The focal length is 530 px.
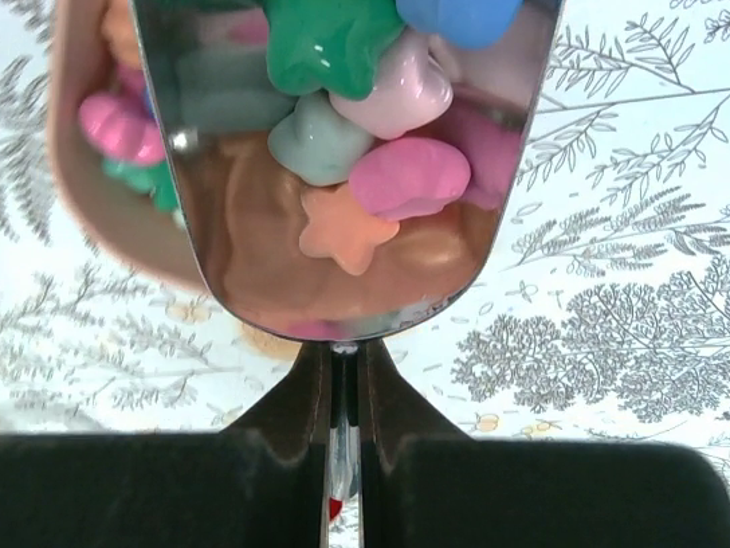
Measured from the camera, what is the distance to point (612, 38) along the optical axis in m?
0.159

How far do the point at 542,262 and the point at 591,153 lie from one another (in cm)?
4.8

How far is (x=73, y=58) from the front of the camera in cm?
12.4

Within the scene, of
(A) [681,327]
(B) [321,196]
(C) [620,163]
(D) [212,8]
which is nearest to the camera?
(D) [212,8]

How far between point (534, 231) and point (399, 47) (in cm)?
13.8

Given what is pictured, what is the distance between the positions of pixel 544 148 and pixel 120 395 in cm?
22.6

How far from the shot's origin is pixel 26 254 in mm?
206

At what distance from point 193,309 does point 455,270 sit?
0.150m

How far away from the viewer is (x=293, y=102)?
86 millimetres

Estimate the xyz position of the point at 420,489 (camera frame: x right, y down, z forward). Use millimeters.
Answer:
(3, 13, 33)

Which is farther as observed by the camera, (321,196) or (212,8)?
(321,196)

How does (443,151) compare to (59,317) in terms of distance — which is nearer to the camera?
(443,151)

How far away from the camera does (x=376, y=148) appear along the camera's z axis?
9.1 cm

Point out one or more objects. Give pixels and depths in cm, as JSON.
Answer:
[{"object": "metal scoop", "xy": [246, 235], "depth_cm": 9.8}]

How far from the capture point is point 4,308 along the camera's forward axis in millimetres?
224

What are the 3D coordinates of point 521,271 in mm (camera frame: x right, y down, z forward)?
(63, -1, 214)

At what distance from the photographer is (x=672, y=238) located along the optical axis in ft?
0.672

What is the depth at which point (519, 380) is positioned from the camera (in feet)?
0.839
